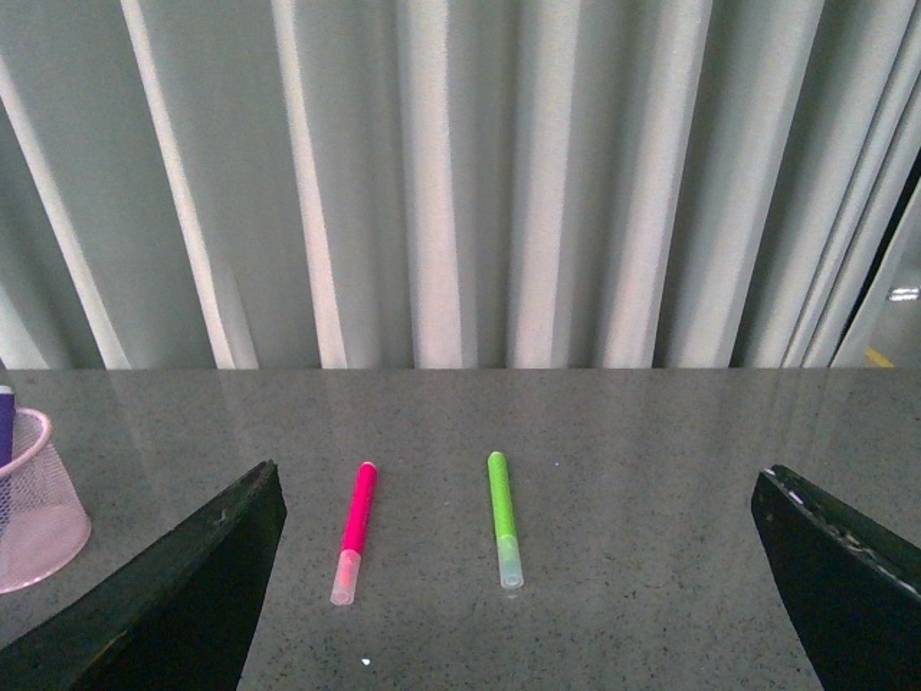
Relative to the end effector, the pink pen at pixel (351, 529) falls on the left.
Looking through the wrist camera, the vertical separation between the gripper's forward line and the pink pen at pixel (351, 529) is 27 centimeters down.
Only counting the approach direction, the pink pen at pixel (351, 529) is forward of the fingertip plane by 23 centimeters.
